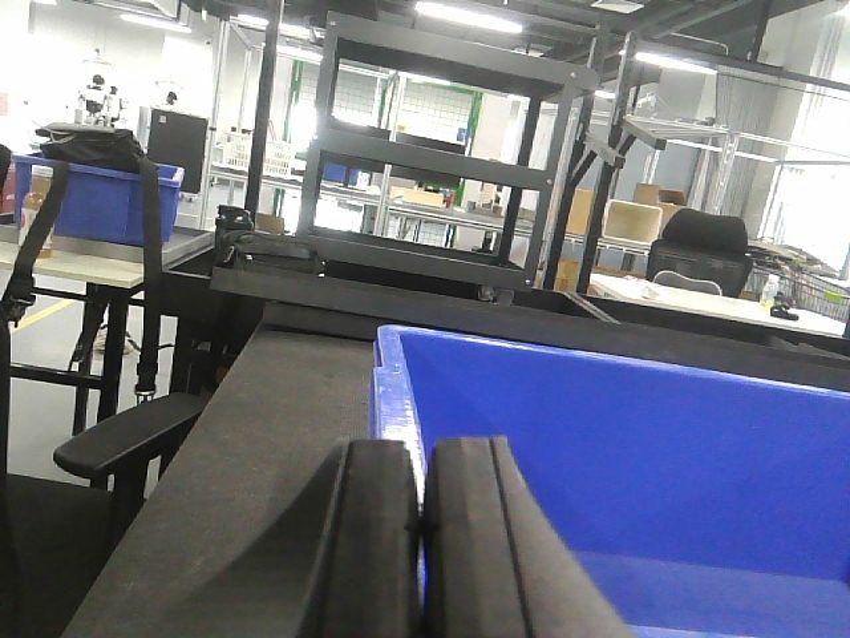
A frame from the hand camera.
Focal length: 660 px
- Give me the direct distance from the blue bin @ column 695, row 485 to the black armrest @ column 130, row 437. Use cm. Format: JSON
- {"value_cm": 67.7}
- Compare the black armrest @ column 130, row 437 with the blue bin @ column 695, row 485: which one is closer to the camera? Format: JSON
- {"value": "blue bin"}
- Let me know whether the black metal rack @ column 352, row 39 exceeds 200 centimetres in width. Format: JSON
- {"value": false}
